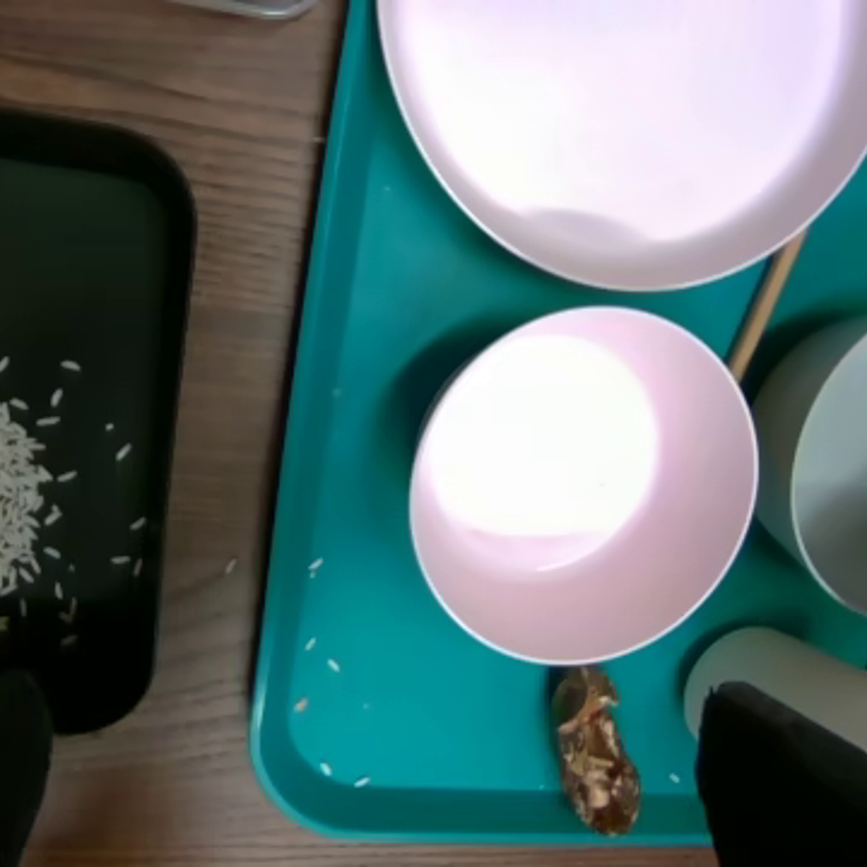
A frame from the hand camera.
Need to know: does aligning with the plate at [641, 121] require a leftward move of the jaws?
no
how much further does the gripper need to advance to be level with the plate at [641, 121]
around 22.5 cm
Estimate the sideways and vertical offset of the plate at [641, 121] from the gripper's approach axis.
right by 9.3 cm, then up by 5.1 cm
